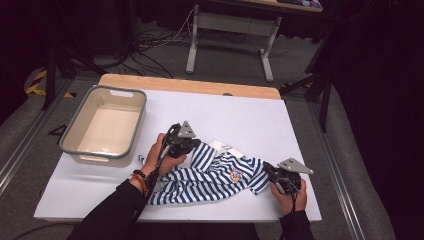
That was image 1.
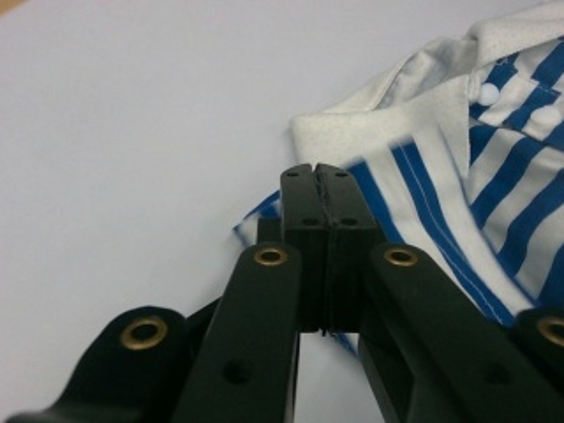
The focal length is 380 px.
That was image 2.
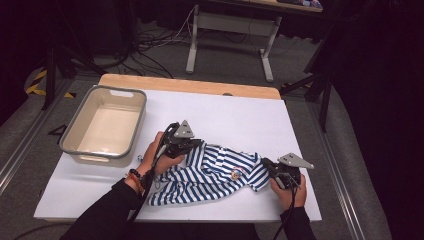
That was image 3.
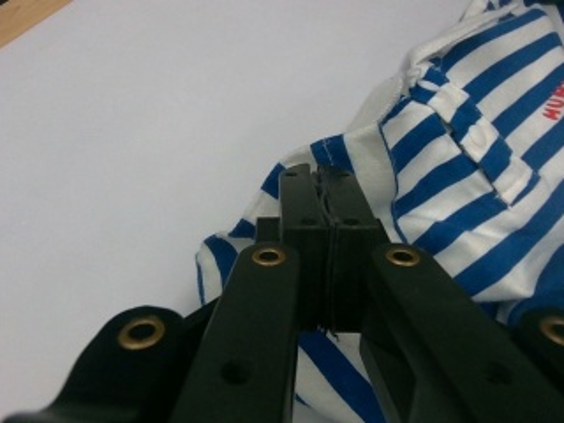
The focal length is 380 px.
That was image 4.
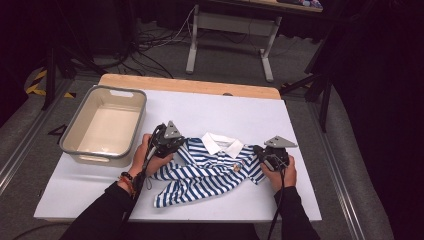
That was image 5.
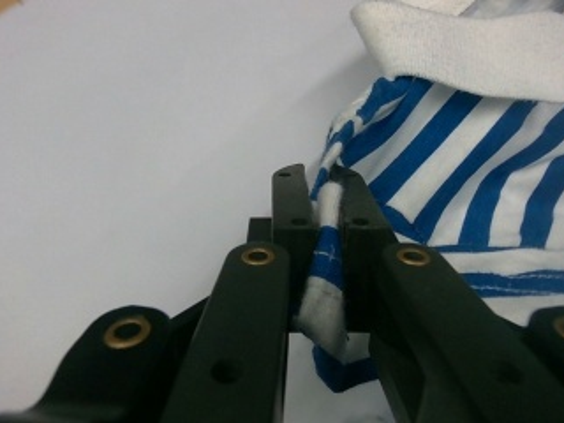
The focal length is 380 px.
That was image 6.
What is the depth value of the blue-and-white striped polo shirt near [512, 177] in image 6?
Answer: 5 inches
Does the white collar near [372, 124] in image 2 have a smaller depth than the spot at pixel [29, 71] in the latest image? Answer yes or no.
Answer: Yes
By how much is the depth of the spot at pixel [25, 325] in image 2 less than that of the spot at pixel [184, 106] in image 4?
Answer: 3 inches
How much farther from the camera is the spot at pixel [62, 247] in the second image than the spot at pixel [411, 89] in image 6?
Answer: 1 inch
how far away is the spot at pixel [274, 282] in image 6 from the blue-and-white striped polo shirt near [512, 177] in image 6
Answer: 4 inches
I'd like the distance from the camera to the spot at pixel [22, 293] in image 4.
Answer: 7 inches
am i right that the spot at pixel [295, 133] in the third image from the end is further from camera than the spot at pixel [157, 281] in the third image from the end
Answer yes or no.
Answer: Yes
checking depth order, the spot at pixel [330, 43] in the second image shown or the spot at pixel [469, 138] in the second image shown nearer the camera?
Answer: The spot at pixel [469, 138] in the second image shown
